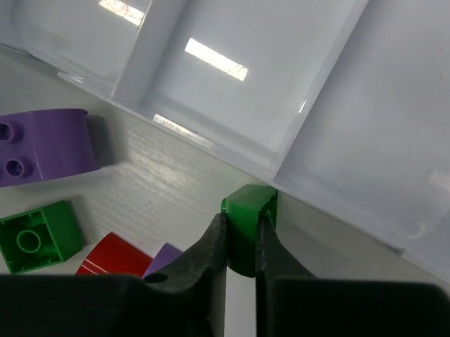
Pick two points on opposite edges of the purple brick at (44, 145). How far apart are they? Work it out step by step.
True size ~ 3.2 cm
Edges: (39, 110), (50, 180)
Apparent size = sqrt((50 - 39)**2 + (180 - 110)**2) = 71 px
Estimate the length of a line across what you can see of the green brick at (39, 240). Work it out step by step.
True size ~ 3.1 cm
Edges: (31, 210), (47, 266)
Apparent size = sqrt((47 - 31)**2 + (266 - 210)**2) = 58 px
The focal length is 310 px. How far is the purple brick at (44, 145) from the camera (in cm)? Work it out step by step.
Depth = focal length * true size / apparent size = 310 * 3.2 / 71 = 14.0 cm
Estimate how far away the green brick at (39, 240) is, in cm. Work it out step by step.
Depth = focal length * true size / apparent size = 310 * 3.1 / 58 = 16.6 cm
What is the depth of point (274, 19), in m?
0.156
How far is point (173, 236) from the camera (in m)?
0.183
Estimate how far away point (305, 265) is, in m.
0.186
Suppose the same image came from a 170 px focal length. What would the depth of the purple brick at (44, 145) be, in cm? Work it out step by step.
Depth = focal length * true size / apparent size = 170 * 3.2 / 71 = 7.7 cm
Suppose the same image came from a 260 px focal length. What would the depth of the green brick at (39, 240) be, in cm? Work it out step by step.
Depth = focal length * true size / apparent size = 260 * 3.1 / 58 = 13.9 cm
